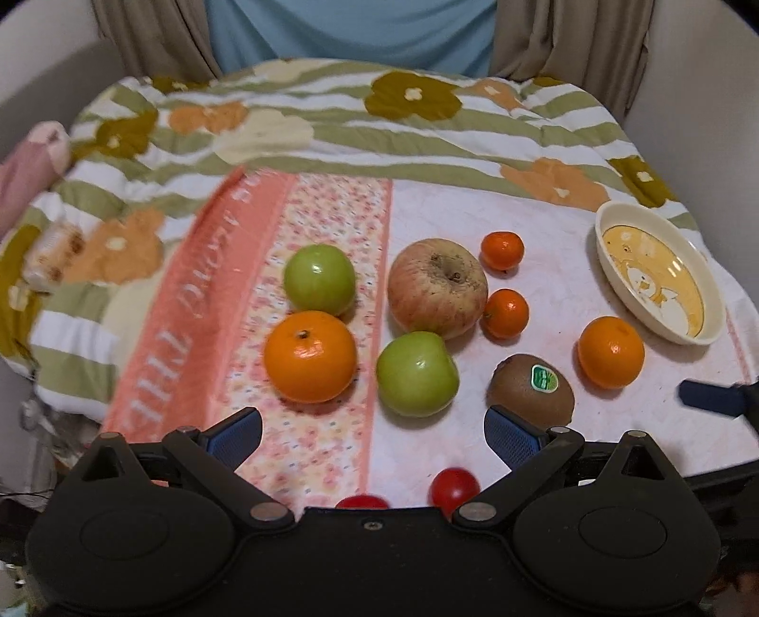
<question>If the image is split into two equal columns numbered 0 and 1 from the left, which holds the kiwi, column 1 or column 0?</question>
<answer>column 1</answer>
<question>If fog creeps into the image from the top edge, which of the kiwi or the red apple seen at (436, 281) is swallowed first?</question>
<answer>the red apple</answer>
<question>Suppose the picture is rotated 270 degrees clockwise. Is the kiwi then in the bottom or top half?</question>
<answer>top</answer>
